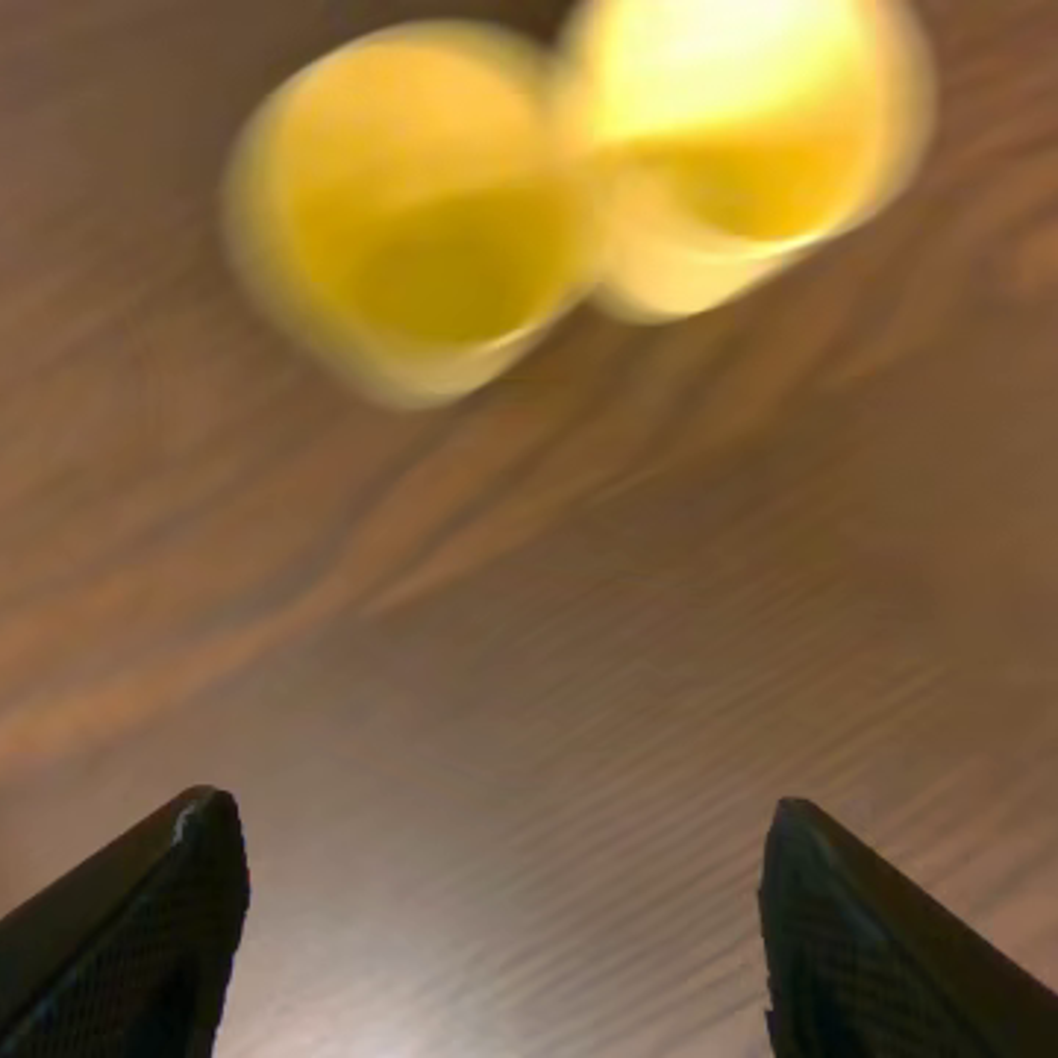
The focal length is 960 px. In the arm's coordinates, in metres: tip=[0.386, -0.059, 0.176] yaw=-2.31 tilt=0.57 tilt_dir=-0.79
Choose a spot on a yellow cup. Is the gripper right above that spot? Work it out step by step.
Yellow cup: at (412, 239)
Spot straight below the gripper: (471, 736)
Offset right in the image ≈ -0.015 m
Offset up in the image ≈ 0.117 m
Image right, in the arm's axes = (cos(yaw), sin(yaw)) = (cos(-2.31), sin(-2.31)) = (-0.674, -0.739)
Image up, in the arm's axes = (-sin(yaw), cos(yaw)) = (0.739, -0.674)
Move = offset right × image right + offset up × image up = -0.015 × (-0.674, -0.739) + 0.117 × (0.739, -0.674) = (0.097, -0.068) m
New position = tip + move = (0.386, -0.059) + (0.097, -0.068) = (0.483, -0.127) m
Length of the move = √(0.097² + (-0.068)²) = 0.118 m
Lined up (within 0.02 m)? 0.118 ≥ 0.02, so no
